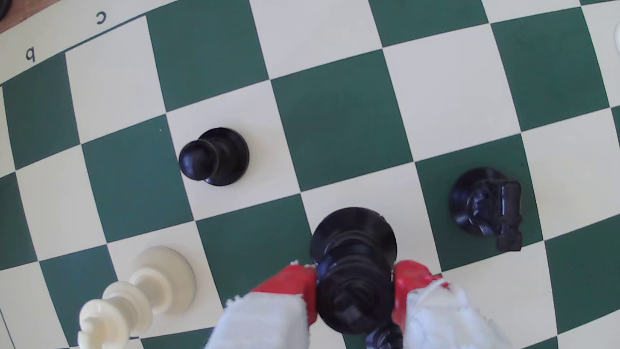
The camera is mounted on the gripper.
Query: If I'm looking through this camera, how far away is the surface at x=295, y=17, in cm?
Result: It's roughly 16.5 cm from the lens.
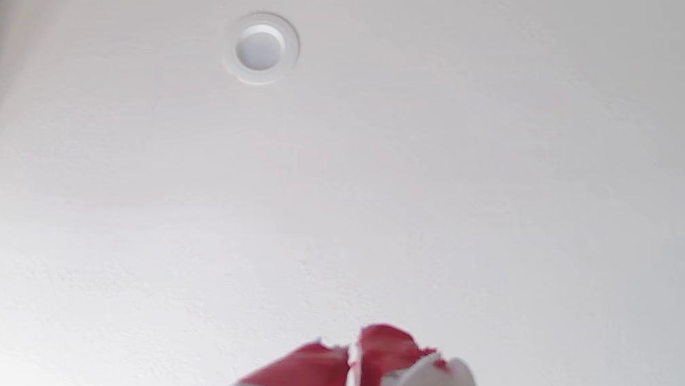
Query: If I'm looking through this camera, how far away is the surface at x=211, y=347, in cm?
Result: It's roughly 128.3 cm from the lens.
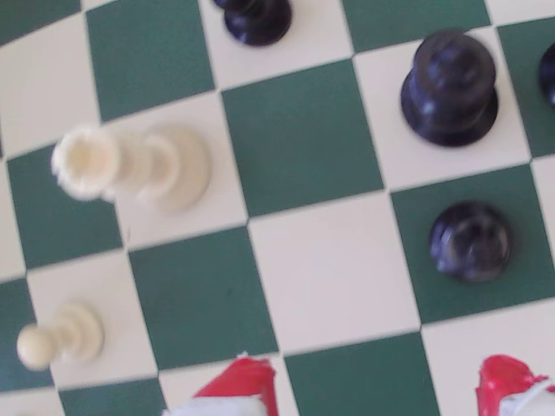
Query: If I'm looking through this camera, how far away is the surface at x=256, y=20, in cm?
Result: It's roughly 17.8 cm from the lens.
